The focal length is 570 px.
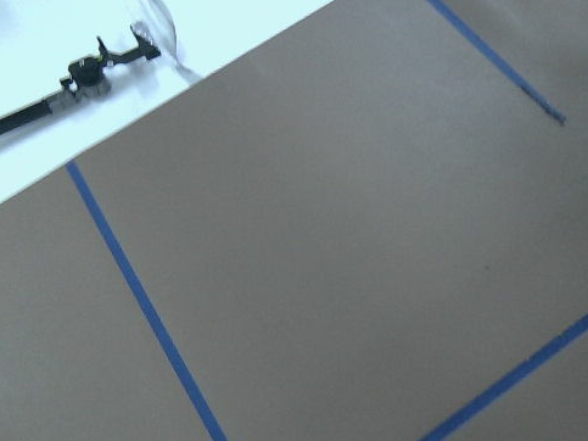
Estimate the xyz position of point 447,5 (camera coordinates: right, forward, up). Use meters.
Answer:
(0.160, 0.596, 0.223)

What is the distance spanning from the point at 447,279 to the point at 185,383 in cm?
23.5

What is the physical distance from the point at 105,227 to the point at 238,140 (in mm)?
151

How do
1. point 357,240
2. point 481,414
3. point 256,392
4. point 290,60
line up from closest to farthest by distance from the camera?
point 481,414, point 256,392, point 357,240, point 290,60

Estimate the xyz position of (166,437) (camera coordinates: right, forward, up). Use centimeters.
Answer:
(-10.3, 45.0, -17.5)

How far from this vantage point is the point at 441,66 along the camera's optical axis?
56.6cm

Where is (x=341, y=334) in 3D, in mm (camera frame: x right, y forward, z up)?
(40, 467, -95)

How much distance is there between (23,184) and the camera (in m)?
0.60

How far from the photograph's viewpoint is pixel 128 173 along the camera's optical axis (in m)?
0.56

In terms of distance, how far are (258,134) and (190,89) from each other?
0.310 ft

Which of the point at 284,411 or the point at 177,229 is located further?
the point at 177,229

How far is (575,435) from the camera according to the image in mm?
411

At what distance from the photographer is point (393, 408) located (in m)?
0.44

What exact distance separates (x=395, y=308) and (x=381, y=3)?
33.4cm

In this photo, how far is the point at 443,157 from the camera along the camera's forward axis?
0.52 m

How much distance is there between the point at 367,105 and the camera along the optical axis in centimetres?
55.9

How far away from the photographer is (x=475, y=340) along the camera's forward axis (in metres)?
0.45

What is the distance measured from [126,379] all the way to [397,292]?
240 mm

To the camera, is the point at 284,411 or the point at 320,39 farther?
the point at 320,39

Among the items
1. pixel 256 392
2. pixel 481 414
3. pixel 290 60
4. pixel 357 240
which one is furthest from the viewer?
pixel 290 60

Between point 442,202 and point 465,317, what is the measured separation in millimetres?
106

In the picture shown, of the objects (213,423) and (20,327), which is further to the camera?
(20,327)

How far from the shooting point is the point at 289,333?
47.4cm
